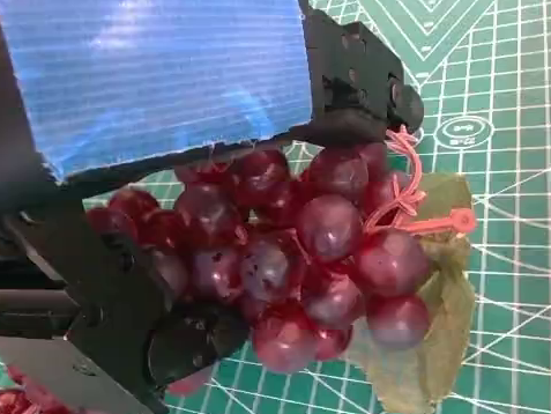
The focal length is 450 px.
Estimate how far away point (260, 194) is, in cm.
12.3
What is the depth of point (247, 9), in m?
0.07
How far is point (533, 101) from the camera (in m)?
0.17
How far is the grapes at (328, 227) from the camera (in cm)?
11.2
